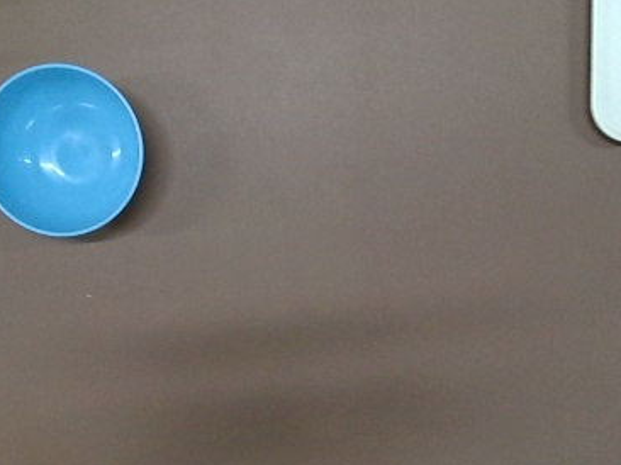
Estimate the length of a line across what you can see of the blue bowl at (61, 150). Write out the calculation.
Physical size ≈ 13.7 cm
Opposite edges: (60, 63), (60, 236)
Size in pixels = 236 - 63 = 173 px
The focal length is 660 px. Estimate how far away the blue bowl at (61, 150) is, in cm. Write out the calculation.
Depth = focal length * physical size / size in pixels = 660 * 13.7 / 173 = 52.3 cm
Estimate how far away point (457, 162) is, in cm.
55.3
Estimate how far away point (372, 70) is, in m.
0.547
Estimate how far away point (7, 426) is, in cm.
60.2
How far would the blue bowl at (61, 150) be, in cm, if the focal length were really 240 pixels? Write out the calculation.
Depth = focal length * physical size / size in pixels = 240 * 13.7 / 173 = 19.0 cm
